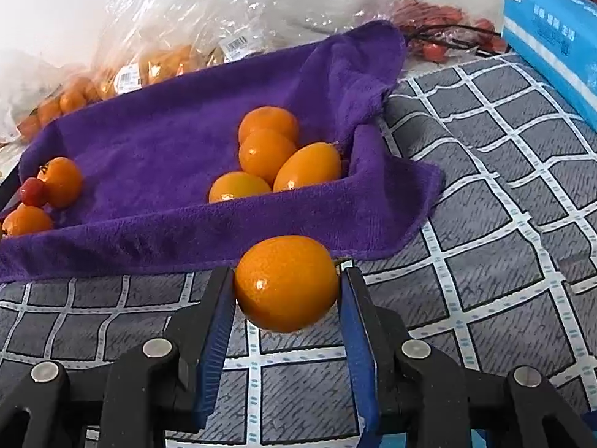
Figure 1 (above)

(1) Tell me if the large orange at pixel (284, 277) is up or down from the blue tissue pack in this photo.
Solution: down
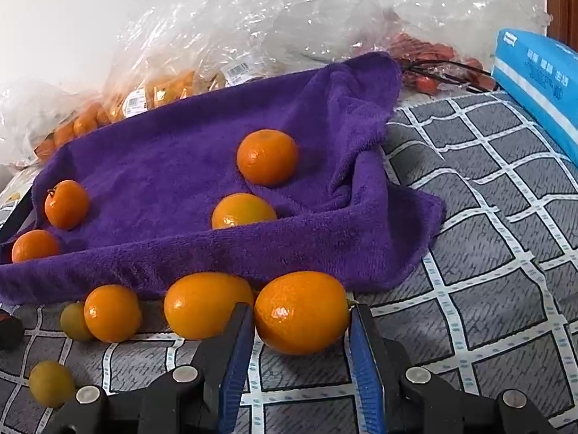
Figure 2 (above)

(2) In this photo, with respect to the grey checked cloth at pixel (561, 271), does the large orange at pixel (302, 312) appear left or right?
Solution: left
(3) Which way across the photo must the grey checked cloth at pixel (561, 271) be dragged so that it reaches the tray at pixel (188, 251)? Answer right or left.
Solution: left
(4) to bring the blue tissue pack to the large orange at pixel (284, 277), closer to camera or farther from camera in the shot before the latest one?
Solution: closer
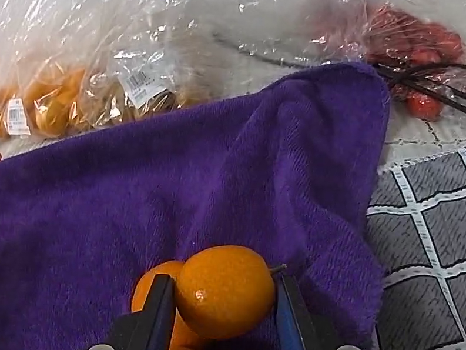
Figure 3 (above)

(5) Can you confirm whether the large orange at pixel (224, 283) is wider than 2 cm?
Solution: yes
